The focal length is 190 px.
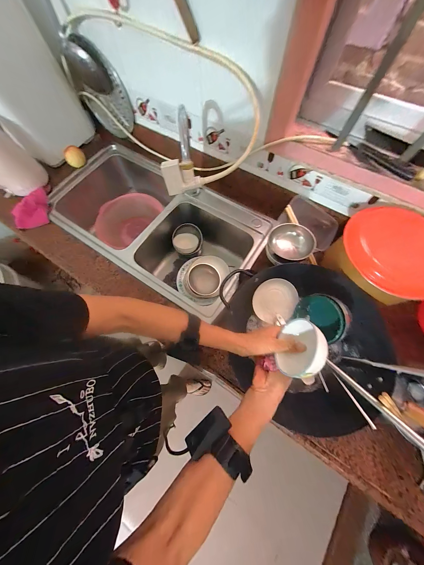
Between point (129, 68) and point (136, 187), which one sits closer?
point (129, 68)

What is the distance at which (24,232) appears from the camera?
2.101 ft

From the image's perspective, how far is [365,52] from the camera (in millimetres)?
690

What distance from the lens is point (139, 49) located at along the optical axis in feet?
1.692

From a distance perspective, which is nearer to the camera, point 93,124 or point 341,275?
point 341,275

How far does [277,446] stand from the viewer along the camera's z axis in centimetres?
147.8

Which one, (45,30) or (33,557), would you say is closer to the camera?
(33,557)

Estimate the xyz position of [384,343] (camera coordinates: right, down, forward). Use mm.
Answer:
(429, 153, 465)

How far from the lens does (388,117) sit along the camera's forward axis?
0.433 meters

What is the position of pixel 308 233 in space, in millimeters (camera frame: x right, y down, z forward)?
(264, -134, 511)

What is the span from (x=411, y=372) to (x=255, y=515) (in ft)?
5.099

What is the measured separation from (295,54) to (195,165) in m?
0.407

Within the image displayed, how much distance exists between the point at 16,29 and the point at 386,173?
1.163 metres

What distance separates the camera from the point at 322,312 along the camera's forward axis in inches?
18.86

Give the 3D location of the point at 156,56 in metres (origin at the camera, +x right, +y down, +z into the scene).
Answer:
(-0.151, -0.614, 0.507)

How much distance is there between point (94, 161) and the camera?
76.8 cm

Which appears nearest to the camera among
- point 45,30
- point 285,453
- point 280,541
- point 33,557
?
point 33,557

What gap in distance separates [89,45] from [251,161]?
24.00 inches

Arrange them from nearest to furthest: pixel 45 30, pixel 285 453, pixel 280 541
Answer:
pixel 45 30
pixel 280 541
pixel 285 453

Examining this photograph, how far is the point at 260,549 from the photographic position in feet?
3.450

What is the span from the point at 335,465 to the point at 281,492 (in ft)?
4.184

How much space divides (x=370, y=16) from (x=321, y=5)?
66.5 cm

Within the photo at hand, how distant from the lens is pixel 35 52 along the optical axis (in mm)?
629
